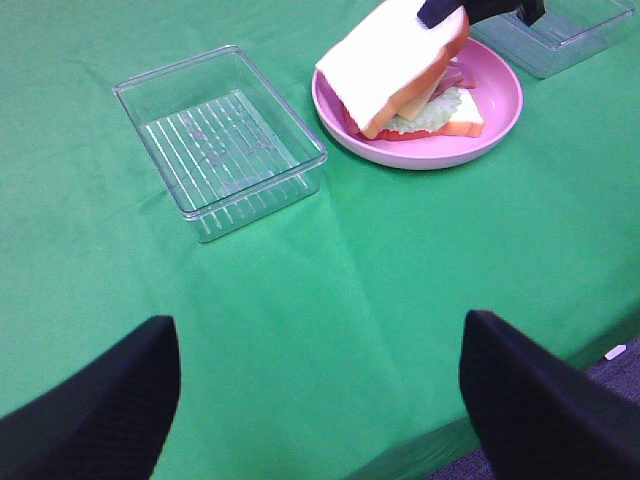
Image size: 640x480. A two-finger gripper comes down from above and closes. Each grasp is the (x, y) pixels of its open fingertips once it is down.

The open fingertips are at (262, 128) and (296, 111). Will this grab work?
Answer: Yes

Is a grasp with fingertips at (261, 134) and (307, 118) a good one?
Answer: Yes

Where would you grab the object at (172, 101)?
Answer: [[256, 126], [298, 110]]

